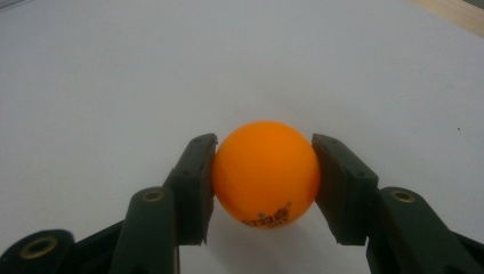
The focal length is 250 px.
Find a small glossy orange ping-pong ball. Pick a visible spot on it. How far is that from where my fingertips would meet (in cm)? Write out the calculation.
Where the fingertips would meet: at (261, 151), depth ≈ 11.2 cm
Small glossy orange ping-pong ball: at (266, 167), depth ≈ 7.1 cm
Forward = object depth - fingertip depth = 7.1 - 11.2 = -4.1 cm
Right of the fingertips ≈ -0.2 cm
Down from the fingertips ≈ 0.2 cm
Distance = sqrt(forward^2 + right^2 + down^2) = sqrt((-4.1)^2 + (-0.2)^2 + 0.2^2) = 4.1 cm
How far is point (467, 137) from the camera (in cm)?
16.5
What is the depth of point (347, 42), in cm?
20.4
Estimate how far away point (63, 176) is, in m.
0.138
